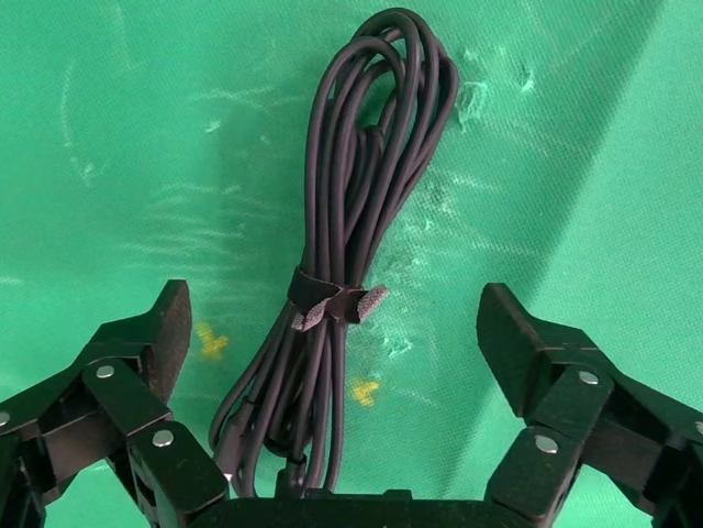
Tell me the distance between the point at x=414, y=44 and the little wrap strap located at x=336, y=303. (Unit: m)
Looks like 0.088 metres.
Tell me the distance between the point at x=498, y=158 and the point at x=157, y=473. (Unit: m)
Looks like 0.156 metres.
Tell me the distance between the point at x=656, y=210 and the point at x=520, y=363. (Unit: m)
Looks like 0.104 metres.
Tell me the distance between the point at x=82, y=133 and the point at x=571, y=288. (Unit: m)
Looks like 0.199 metres.
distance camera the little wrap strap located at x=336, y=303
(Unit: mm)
164 millimetres.
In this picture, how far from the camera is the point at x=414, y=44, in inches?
6.1 inches or so.
